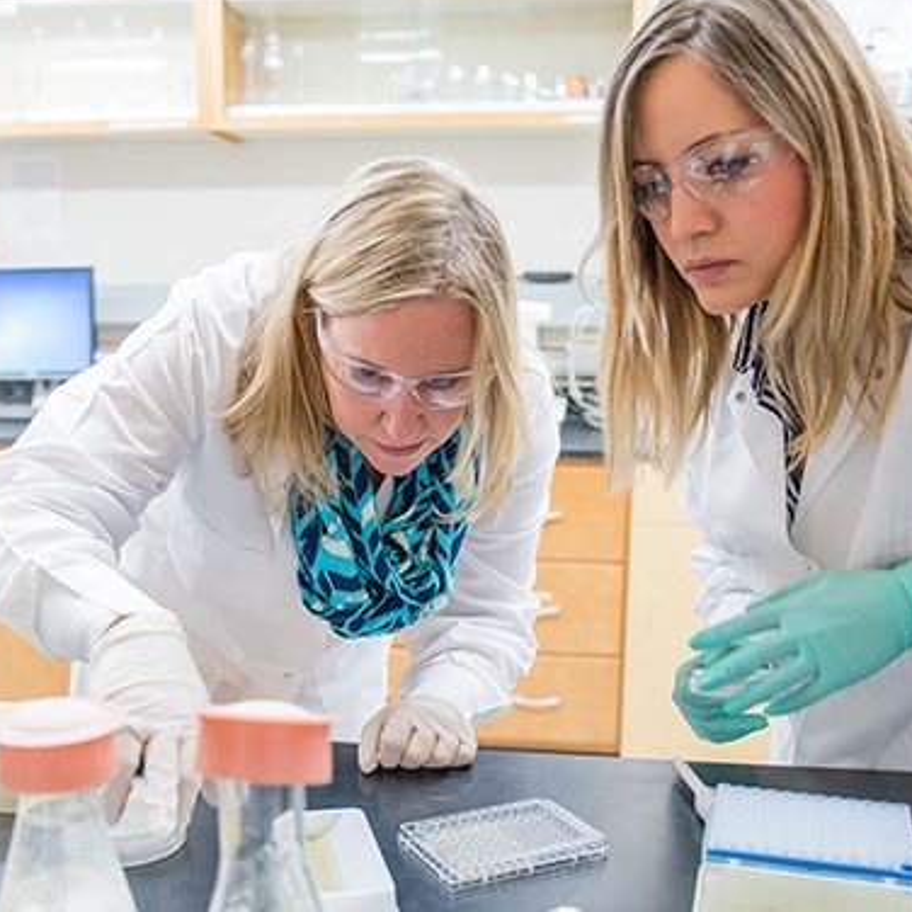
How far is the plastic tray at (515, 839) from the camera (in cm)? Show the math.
Edge pixels: (417, 860), (595, 827)
Real size ≈ 14.0 cm
Apparent size = √((595 - 417)² + (860 - 827)²) = 181 px
Focal length ≈ 1040 px
Distance from the camera = focal length × real size / apparent size = 1040 × 14.0 / 181 = 80.4 cm
